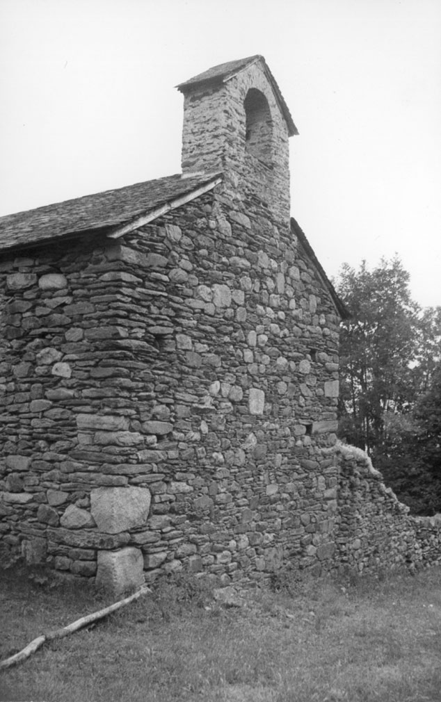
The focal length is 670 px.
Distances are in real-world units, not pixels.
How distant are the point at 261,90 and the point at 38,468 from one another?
6.71 m

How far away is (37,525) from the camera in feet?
25.4

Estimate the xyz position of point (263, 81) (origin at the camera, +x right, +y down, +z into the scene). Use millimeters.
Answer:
(688, -4267, 10570)

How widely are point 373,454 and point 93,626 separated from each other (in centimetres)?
2323

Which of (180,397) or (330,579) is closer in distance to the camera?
(180,397)

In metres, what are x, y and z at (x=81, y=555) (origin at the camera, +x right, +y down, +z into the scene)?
(-1.54, 2.26, 7.38)

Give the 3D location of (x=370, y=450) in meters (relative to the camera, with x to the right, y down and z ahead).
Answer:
(7.11, 4.73, 31.66)

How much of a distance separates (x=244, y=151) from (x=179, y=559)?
19.2 ft

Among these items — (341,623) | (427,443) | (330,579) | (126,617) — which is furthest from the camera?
(427,443)

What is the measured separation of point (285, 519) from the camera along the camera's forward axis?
10.0 meters

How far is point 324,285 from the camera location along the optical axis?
11.4 m

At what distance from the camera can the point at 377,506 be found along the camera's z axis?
1230 cm

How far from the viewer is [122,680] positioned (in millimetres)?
5555

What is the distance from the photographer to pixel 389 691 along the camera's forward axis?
5.93 metres

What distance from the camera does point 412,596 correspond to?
1056cm

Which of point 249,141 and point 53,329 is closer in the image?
point 53,329

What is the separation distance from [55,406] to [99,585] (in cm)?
206

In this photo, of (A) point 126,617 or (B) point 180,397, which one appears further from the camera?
(B) point 180,397

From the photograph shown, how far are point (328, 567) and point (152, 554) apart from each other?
4305 millimetres

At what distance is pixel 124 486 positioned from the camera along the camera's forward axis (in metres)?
7.41

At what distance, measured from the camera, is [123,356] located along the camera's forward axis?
752cm

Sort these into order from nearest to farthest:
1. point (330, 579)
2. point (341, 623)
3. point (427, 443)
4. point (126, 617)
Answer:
point (126, 617) < point (341, 623) < point (330, 579) < point (427, 443)

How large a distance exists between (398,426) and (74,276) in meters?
20.4
